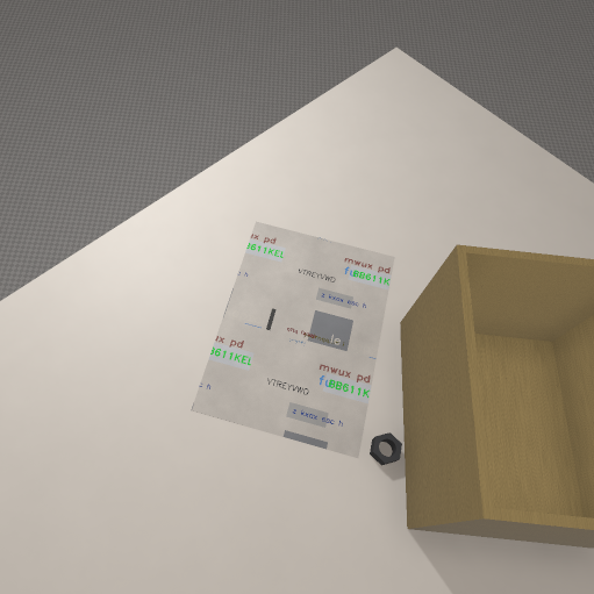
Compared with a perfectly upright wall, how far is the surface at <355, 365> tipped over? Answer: ~90 degrees
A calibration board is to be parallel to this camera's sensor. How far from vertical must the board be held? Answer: ~61 degrees
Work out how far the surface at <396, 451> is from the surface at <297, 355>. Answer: ~17 cm
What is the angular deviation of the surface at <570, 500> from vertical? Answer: ~90 degrees
